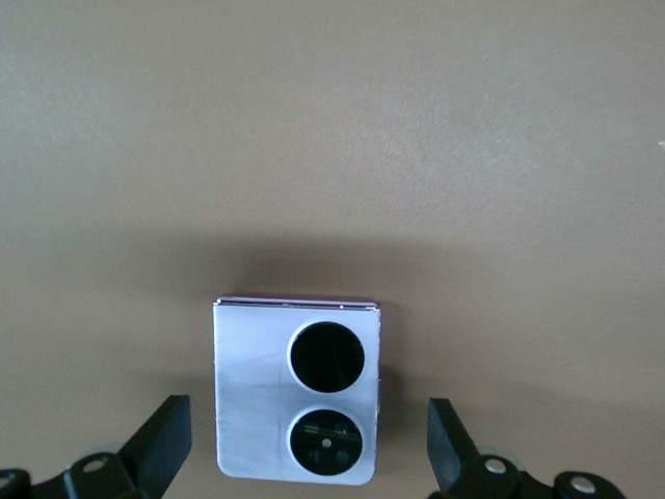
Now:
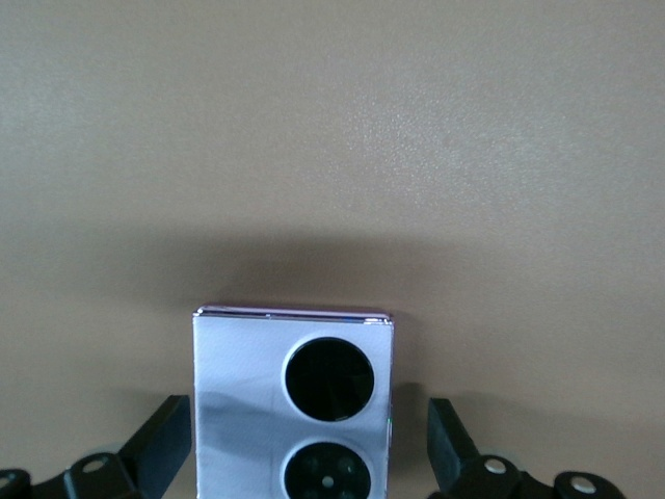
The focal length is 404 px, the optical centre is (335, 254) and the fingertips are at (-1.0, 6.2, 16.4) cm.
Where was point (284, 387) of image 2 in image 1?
[289, 363]
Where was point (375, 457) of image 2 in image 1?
[366, 422]
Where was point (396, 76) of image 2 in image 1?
[382, 103]
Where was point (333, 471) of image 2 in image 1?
[330, 434]
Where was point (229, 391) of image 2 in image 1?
[243, 367]
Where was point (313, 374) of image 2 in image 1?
[313, 353]
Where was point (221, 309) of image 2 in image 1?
[236, 299]
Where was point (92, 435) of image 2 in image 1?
[119, 410]
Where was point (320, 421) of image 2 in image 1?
[319, 392]
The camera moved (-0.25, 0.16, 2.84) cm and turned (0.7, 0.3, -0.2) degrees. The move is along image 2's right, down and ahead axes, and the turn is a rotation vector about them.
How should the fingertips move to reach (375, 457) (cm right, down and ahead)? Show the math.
Match in image 1: (366, 422)
Lens distortion: small
Corrected for the turn = (366, 422) rotated by (-0.7, -0.3, 0.2) degrees = (363, 428)
Shift in y = 428 - 457 = -29 px
Pixels from centre = 428 - 254 = 174 px
Depth = (focal length * move down - pixels from centre * move ahead) / shift = (404 * 0.16 - 174 * 2.84) / (-29) = (64.64 - 494.16) / (-29) = -429.52 / (-29) = 14.8 cm
Right of the camera = (x - centre x) * depth / focal length = (375 - 335) * 14.8 / 404 = 1.5 cm
Down from the camera = (y - centre y) * depth / focal length = (457 - 254) * 14.8 / 404 = 7.4 cm
Offset = (right, down, depth) - fingertips = (1.5, 7.4, 14.8) - (-1.0, 6.2, 16.4) = (2.5, 1.2, -1.6) cm
Between the fingers? maybe
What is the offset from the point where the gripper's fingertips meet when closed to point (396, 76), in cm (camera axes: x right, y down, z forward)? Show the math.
Match in image 1: (382, 103)
Lens distortion: small
Corrected for the turn = (382, 103) rotated by (-0.7, -0.3, 0.2) degrees = (380, 109)
Shift in y = 109 - 76 = 33 px
Pixels from centre = 109 - 254 = -145 px
Depth = (focal length * move down - pixels from centre * move ahead) / shift = (404 * 0.16 - (-145) * 2.84) / 33 = (64.64 - (-411.8)) / 33 = 476.44 / 33 = 14.4 cm
Right of the camera = (x - centre x) * depth / focal length = (396 - 335) * 14.4 / 404 = 2.2 cm
Down from the camera = (y - centre y) * depth / focal length = (76 - 254) * 14.4 / 404 = -6.3 cm
Offset = (right, down, depth) - fingertips = (2.2, -6.3, 14.4) - (-1.0, 6.2, 16.4) = (3.2, -12.5, -2.0) cm
Between the fingers? no
